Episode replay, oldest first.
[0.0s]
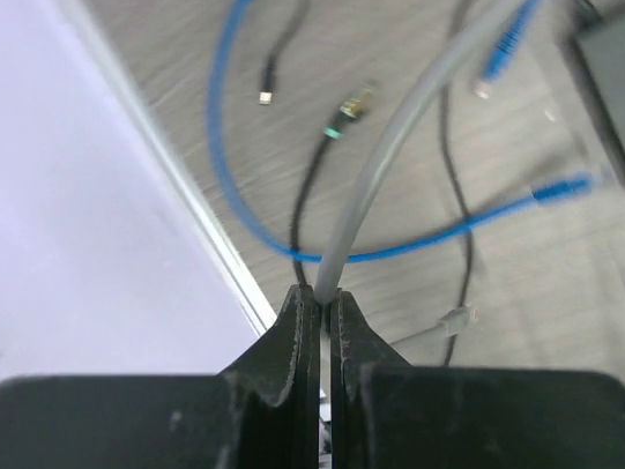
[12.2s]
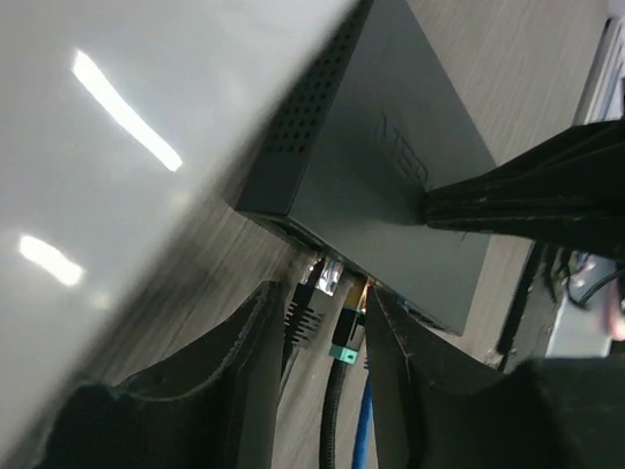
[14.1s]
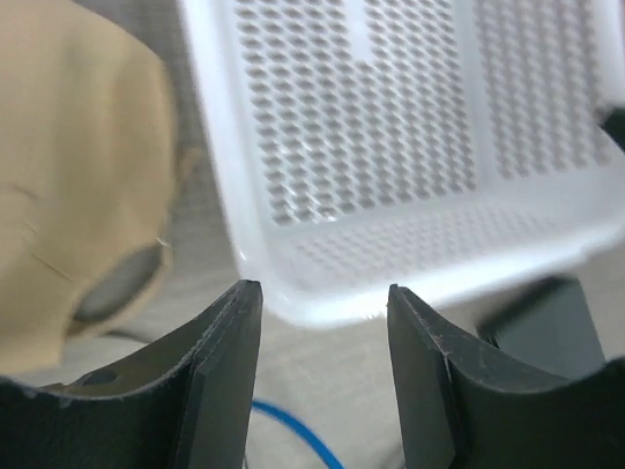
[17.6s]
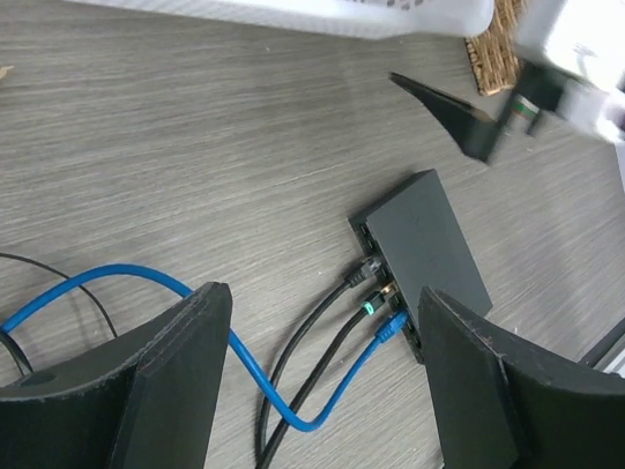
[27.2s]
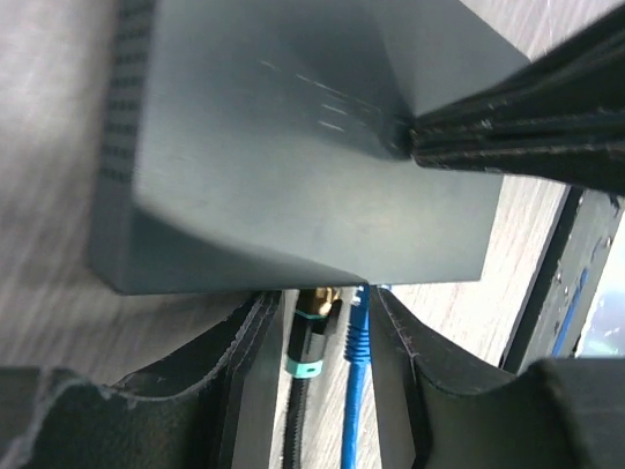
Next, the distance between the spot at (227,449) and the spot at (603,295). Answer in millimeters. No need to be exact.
approx. 467 mm
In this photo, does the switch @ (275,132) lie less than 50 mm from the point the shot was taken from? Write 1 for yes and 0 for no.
0
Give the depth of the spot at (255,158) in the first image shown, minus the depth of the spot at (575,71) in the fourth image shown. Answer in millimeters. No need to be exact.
183 mm
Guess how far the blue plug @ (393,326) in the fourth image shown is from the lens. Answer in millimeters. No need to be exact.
approx. 394 mm
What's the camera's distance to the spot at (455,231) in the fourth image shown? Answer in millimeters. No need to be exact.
approx. 435 mm
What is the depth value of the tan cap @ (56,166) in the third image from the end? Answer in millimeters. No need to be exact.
approx. 175 mm
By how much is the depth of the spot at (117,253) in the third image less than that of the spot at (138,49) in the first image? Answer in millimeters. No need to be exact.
134 mm
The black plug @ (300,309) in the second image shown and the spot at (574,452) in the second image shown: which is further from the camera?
the black plug @ (300,309) in the second image shown
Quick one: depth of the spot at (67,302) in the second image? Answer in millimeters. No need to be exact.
approx. 119 mm
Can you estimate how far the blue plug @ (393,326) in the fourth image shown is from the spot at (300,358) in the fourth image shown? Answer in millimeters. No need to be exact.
approx. 88 mm
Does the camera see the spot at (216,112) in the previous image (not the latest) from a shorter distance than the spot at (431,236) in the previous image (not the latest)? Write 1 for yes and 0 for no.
1
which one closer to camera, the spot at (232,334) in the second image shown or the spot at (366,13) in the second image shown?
the spot at (232,334) in the second image shown
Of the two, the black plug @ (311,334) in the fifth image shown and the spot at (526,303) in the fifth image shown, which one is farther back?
the spot at (526,303) in the fifth image shown
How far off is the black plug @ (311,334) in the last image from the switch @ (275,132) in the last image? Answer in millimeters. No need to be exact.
approx. 69 mm
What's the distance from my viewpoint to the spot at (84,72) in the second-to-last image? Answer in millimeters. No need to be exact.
approx. 293 mm
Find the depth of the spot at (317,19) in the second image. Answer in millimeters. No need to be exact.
approx. 173 mm
